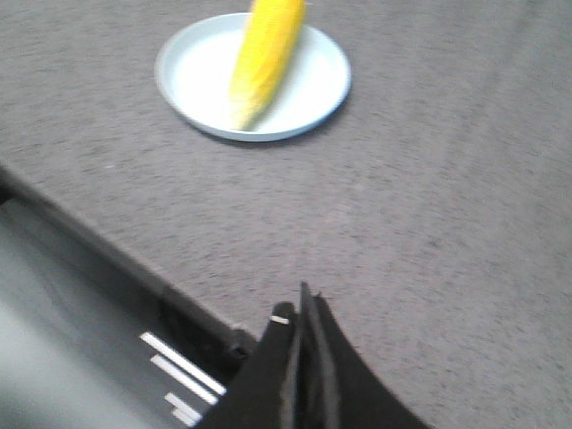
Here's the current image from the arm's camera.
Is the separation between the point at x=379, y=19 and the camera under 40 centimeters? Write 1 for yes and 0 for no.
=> 0
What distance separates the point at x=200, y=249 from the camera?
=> 37.5 centimeters
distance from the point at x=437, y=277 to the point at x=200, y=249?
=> 18.3 centimeters
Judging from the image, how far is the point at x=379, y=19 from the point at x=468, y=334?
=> 38.7 centimeters
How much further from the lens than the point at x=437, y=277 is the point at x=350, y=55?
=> 15.4 centimeters
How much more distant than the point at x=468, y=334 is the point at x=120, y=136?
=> 8.7 centimeters
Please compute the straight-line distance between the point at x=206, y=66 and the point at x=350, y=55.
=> 15.6 centimeters
